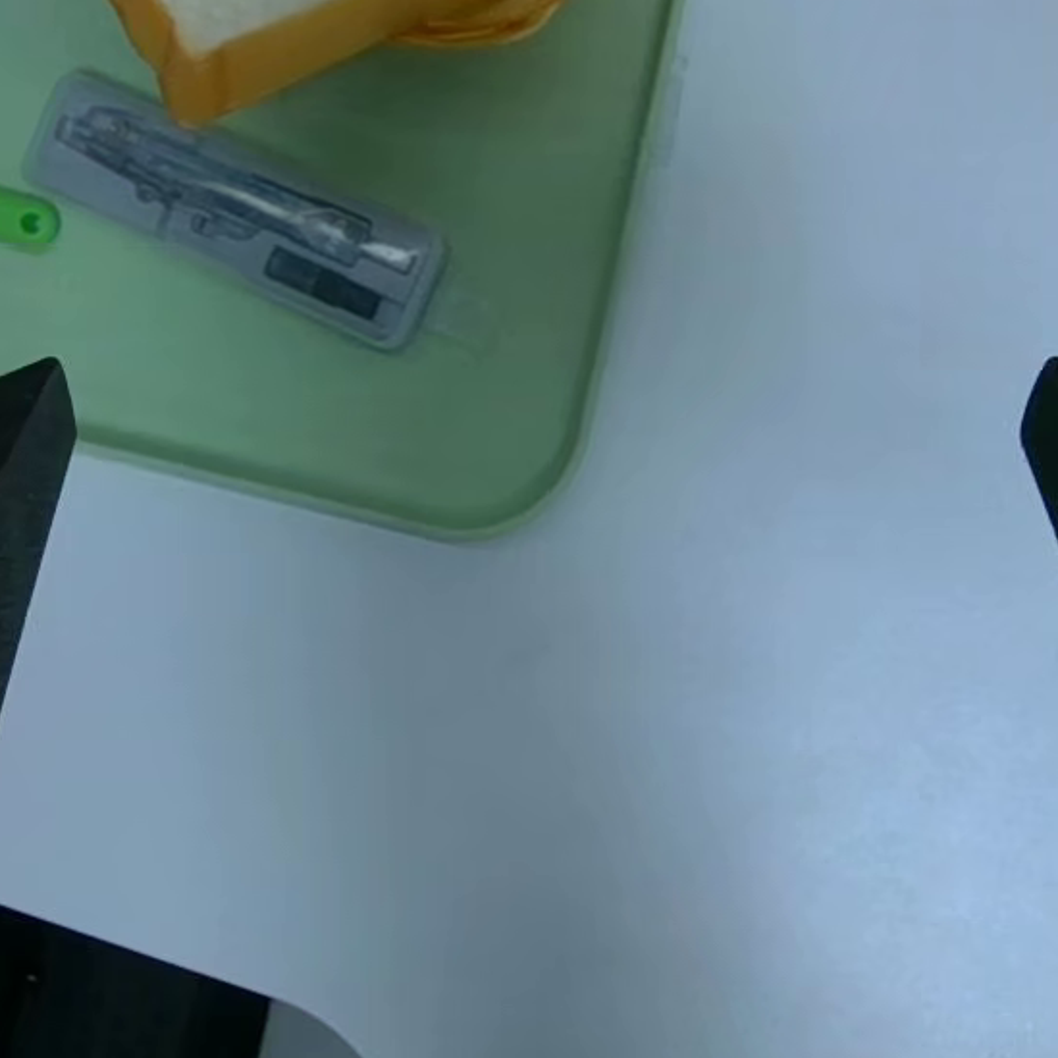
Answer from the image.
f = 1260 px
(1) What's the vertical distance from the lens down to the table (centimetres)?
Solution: 34 cm
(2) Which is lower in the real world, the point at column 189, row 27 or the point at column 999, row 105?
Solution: the point at column 999, row 105
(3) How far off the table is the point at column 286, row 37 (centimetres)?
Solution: 9 cm
